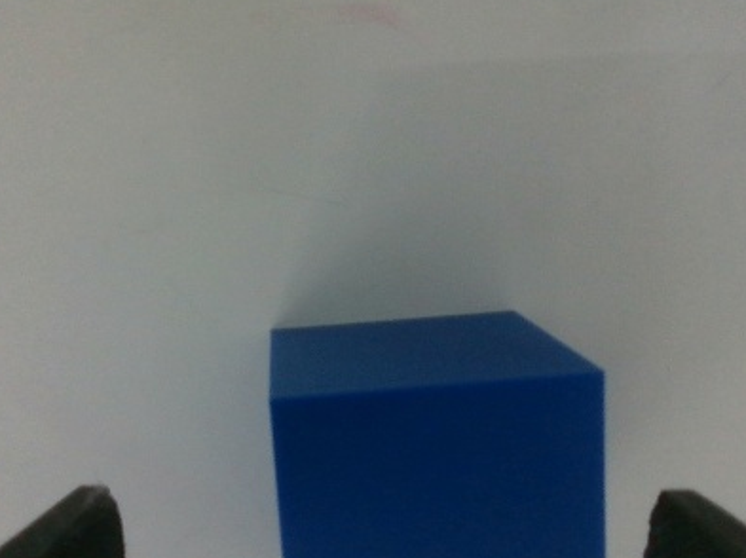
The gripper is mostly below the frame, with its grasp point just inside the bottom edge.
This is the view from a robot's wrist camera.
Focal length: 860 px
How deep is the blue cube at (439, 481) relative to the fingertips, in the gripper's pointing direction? Still 0.013 meters.
